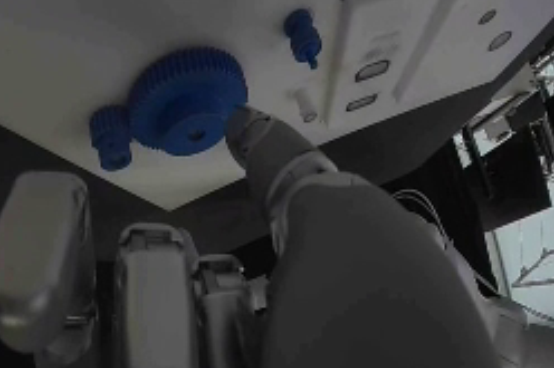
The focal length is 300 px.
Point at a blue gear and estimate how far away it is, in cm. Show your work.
Position in the image: (182, 103)
Opposite edges: (153, 148), (219, 49)
Span in pixels = sqrt((219 - 153)^2 + (148 - 49)^2) = 119 px
Physical span ≈ 5.1 cm
Distance from the camera = focal length * physical span / span in pixels = 300 * 5.1 / 119 = 12.9 cm
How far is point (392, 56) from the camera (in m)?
0.162
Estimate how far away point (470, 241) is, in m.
1.282
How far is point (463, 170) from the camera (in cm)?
131.8
